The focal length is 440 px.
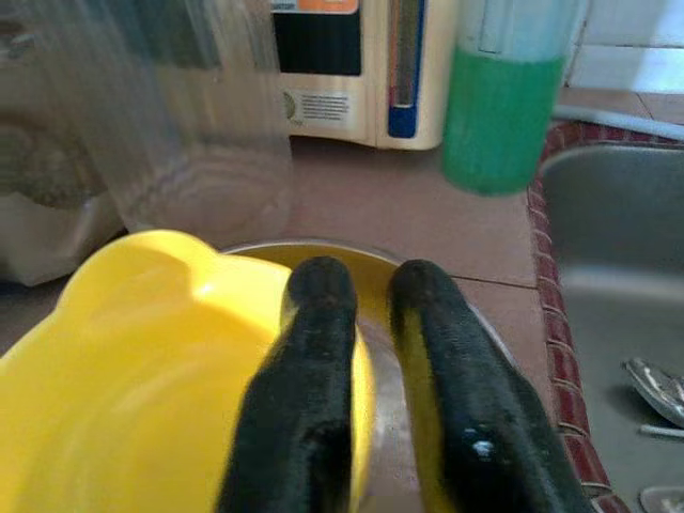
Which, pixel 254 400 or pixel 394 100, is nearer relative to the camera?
pixel 254 400

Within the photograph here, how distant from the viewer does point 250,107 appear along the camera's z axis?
206 millimetres

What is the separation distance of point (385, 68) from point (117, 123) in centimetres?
14.2

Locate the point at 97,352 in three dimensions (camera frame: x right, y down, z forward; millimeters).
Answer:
(-85, 33, 149)

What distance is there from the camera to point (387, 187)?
280 mm

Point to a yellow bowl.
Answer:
(140, 374)

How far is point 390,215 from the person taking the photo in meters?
0.259

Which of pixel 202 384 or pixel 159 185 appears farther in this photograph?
pixel 159 185

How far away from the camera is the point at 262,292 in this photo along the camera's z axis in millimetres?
153

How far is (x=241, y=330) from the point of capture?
161 mm

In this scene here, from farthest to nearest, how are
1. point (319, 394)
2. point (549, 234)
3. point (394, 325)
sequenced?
point (549, 234) → point (394, 325) → point (319, 394)

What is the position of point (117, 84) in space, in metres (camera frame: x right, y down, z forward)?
(-0.091, -0.070, 0.172)

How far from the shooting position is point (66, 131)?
18.4cm

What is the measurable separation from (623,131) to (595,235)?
8.9 centimetres

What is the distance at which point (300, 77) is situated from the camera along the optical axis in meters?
0.256

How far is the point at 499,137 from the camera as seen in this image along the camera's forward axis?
24.4 centimetres

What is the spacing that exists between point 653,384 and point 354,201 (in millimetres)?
270

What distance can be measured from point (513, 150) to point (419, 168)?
0.213ft
